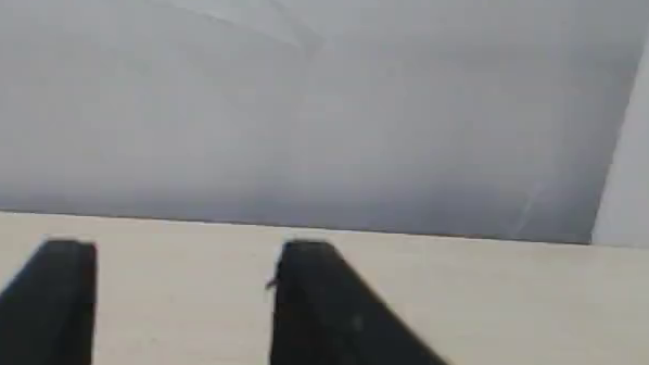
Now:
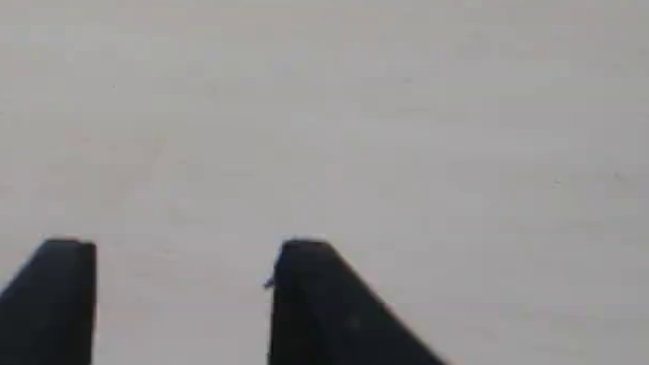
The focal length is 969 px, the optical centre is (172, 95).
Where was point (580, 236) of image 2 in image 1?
out of view
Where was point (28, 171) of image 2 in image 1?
out of view
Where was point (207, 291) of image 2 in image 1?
out of view
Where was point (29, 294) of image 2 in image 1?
on the gripper
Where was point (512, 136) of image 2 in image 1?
out of view
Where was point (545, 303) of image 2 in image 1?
out of view
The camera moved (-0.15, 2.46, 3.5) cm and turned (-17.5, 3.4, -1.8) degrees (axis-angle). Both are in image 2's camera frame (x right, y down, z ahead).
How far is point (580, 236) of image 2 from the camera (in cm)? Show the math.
Same point in image 1: out of view, so can't triangulate
Depth ≈ 40.6 cm
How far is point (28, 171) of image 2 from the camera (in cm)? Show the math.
Same point in image 1: out of view, so can't triangulate
Depth ≈ 40.1 cm
